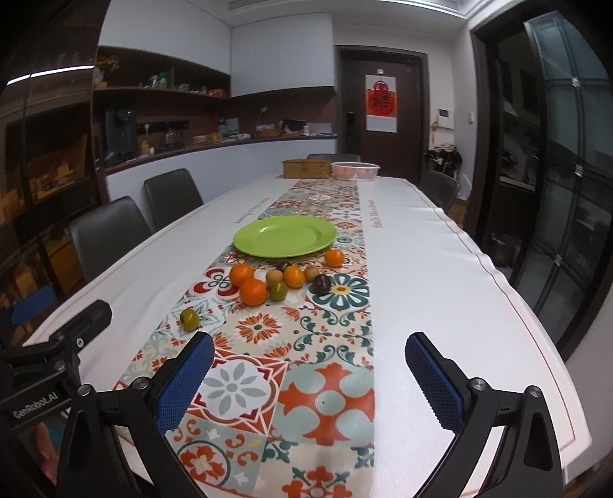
### If I'm looking through this camera, how far away is the spot at pixel [196, 154]? Round it.
1.4m.

### Which is farther away in this picture, the spot at pixel [299, 323] or the spot at pixel [165, 212]?
The spot at pixel [165, 212].

### Distance of the spot at pixel [203, 112] from the lens? Round it.
1.9m.

### which one is more distant the patterned runner at [330, 333] or the spot at pixel [271, 104]
The spot at pixel [271, 104].

### How much distance separates the camera from the spot at pixel [440, 108]? Round it.
1.8m.

### Straight-line distance, the spot at pixel [196, 154] to the patterned runner at [330, 333]? Round it.
1.6m.

